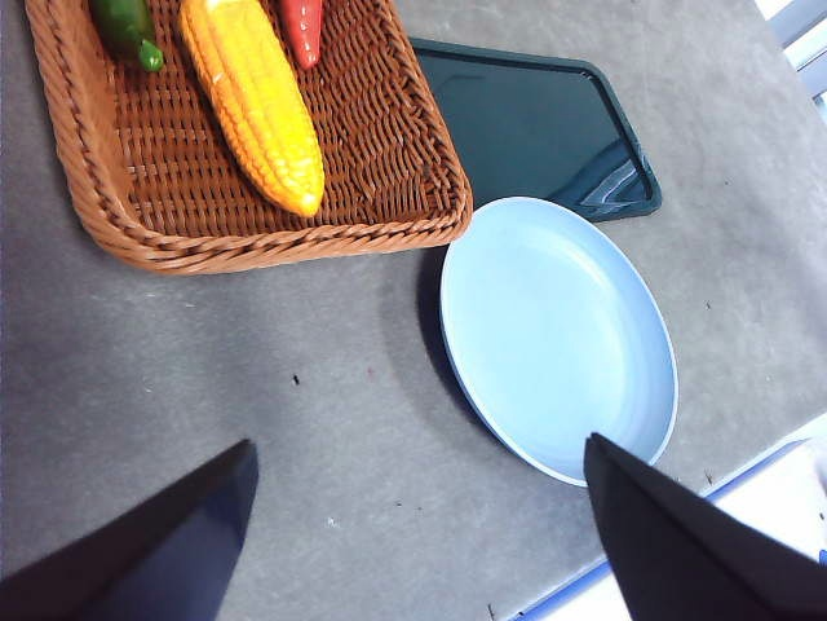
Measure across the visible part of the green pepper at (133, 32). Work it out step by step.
Physical size ~ 2.6 cm
Edge pixels: (104, 42), (153, 26)
Size in the image = sqrt((153 - 104)**2 + (42 - 26)**2) = 52 px
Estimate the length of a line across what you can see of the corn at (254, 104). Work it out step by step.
Physical size ~ 4.4 cm
Edge pixels: (219, 121), (297, 86)
Size in the image = sqrt((297 - 219)**2 + (121 - 86)**2) = 85 px
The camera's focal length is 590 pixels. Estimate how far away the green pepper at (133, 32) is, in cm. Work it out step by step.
Depth = focal length * physical size / size in the image = 590 * 2.6 / 52 = 29.5 cm
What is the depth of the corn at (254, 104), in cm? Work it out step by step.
Depth = focal length * physical size / size in the image = 590 * 4.4 / 85 = 30.5 cm
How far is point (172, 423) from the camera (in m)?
0.271
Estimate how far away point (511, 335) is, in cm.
39.2
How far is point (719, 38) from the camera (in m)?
0.798
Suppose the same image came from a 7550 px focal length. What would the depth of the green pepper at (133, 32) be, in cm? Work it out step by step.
Depth = focal length * physical size / size in the image = 7550 * 2.6 / 52 = 377.5 cm
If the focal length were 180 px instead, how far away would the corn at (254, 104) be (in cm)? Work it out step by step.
Depth = focal length * physical size / size in the image = 180 * 4.4 / 85 = 9.3 cm
